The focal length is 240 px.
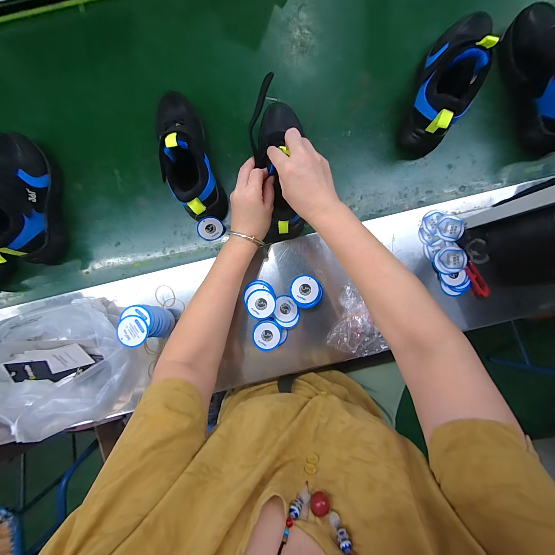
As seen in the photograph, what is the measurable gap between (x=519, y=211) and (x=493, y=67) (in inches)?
13.82

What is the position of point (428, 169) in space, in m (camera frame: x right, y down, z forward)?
(0.298, -0.214, 0.476)

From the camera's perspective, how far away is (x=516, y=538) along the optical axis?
151 mm

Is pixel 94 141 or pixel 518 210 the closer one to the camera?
pixel 518 210

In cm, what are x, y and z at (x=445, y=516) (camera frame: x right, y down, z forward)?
(12.9, 18.2, 18.4)

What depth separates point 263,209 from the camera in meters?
0.358

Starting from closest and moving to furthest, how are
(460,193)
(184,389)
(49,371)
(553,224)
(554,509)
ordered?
(554,509)
(184,389)
(553,224)
(49,371)
(460,193)

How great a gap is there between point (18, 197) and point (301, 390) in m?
0.582

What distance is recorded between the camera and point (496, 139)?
491 mm

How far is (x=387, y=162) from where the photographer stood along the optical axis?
18.74 inches

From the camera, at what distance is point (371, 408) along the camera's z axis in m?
0.460

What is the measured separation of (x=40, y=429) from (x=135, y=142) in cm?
50.9

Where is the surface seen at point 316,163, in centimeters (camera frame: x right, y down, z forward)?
(5.2, -15.2, 32.2)

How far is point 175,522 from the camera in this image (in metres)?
0.181

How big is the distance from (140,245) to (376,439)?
497 mm

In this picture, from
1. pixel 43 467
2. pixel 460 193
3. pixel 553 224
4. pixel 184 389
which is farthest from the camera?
pixel 43 467

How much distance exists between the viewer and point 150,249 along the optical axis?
48.1 cm

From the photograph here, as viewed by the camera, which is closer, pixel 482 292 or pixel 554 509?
pixel 554 509

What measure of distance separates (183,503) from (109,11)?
81.1cm

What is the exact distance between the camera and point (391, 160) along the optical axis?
476mm

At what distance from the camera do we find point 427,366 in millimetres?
253

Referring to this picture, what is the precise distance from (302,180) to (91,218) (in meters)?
0.421
